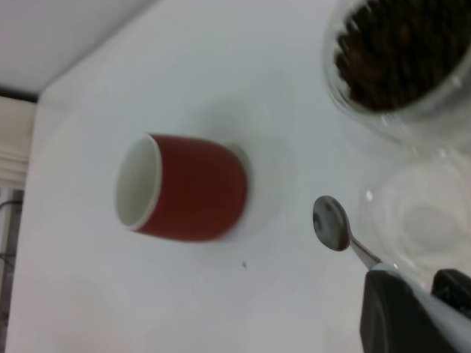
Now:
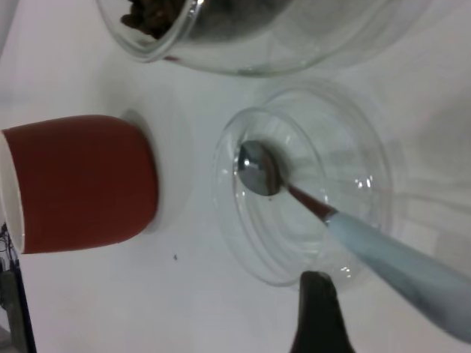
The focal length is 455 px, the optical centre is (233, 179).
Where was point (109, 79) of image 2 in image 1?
[216, 115]
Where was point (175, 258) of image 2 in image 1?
[244, 265]
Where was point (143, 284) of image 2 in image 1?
[197, 284]
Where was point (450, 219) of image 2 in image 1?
out of view
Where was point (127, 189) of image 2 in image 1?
[226, 202]
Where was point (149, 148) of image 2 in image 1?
[244, 176]
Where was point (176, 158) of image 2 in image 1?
[272, 189]
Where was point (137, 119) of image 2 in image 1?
[239, 152]
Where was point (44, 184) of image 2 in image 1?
[179, 180]
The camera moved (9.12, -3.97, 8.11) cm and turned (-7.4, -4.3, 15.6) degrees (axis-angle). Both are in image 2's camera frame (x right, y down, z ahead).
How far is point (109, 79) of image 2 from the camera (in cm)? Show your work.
Match in image 1: (216, 115)
Lens distortion: small
Corrected for the turn = (216, 115) rotated by (7.4, 4.3, -15.6) degrees = (225, 57)
Parallax in x = 225 - 109 = 116 px
Pixels from centre = 225 - 233 = -8 px
Depth = (focal length * move right - pixels from centre * move ahead) / parallax = (455 * 9.12 - (-8) * 8.11) / 116 = (4149.6 - (-64.88)) / 116 = 4214.48 / 116 = 36.3 cm
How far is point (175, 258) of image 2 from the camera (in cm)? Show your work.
Match in image 1: (244, 265)
Lens distortion: small
Corrected for the turn = (244, 265) rotated by (7.4, 4.3, -15.6) degrees = (292, 196)
Parallax in x = 292 - 175 = 117 px
Pixels from centre = 292 - 233 = 59 px
Depth = (focal length * move right - pixels from centre * move ahead) / parallax = (455 * 9.12 - 59 * 8.11) / 117 = (4149.6 - 478.49) / 117 = 3671.11 / 117 = 31.4 cm
